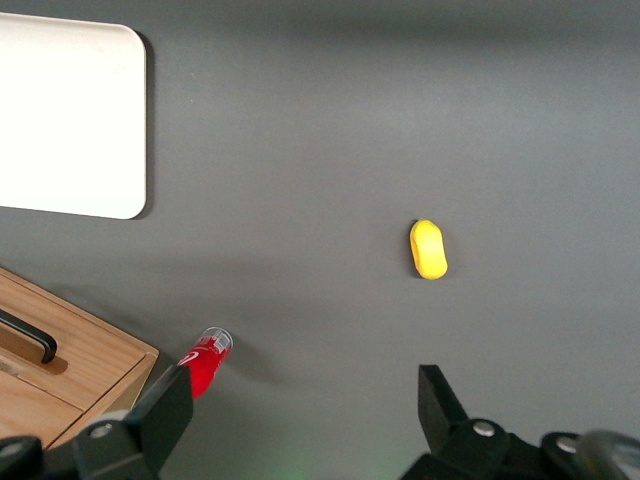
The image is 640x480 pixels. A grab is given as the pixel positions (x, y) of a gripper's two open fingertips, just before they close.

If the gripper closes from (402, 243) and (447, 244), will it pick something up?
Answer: Yes

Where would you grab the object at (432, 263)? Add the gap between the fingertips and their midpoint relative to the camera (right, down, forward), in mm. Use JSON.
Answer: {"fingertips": [[405, 253], [446, 244]], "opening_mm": 59, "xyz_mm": [143, 12, 548]}

